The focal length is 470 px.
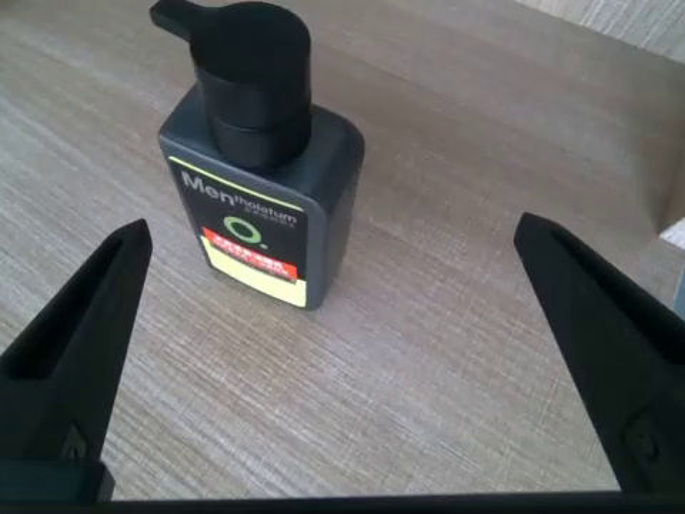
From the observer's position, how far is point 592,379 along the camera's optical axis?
0.319ft

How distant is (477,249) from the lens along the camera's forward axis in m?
0.258

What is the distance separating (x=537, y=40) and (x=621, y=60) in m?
0.057

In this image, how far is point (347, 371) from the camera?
21.8 cm

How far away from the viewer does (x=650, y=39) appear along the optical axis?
333mm

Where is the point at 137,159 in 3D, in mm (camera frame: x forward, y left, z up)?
(261, 121, 58)

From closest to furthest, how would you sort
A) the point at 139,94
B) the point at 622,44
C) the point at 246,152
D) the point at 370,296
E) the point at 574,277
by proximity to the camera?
the point at 574,277 < the point at 246,152 < the point at 370,296 < the point at 139,94 < the point at 622,44

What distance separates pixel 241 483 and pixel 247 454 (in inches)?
0.44

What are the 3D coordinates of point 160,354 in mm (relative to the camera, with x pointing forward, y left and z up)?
(210, 85, -46)

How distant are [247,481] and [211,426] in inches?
1.09

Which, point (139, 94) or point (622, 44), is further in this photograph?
point (622, 44)

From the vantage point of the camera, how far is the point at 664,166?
0.299 meters

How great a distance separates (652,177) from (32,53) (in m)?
0.405

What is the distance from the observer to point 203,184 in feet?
0.511

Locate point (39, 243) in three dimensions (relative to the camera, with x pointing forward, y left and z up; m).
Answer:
(0.229, 0.160, 0.007)

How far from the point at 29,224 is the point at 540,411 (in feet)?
0.894

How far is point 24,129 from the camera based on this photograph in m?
0.263

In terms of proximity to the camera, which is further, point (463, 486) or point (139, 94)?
point (139, 94)

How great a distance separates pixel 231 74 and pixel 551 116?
26.6 cm

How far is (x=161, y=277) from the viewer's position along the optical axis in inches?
8.98

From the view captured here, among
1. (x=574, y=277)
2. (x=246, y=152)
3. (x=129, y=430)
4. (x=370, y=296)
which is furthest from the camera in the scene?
(x=370, y=296)

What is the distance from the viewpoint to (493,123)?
30.8 centimetres
